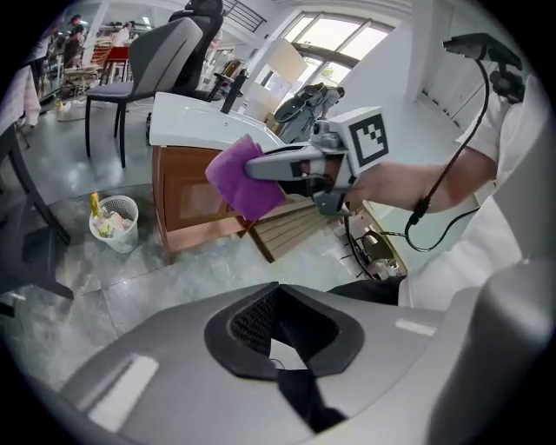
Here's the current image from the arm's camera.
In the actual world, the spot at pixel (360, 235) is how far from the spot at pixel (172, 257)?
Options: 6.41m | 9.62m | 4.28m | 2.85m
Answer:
2.85m
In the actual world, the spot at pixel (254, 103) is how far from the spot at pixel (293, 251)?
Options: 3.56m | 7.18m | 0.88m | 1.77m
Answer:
3.56m
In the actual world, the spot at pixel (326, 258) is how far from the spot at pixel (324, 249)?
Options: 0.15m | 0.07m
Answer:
0.15m
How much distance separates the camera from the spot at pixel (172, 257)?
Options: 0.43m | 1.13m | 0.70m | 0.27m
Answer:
0.70m
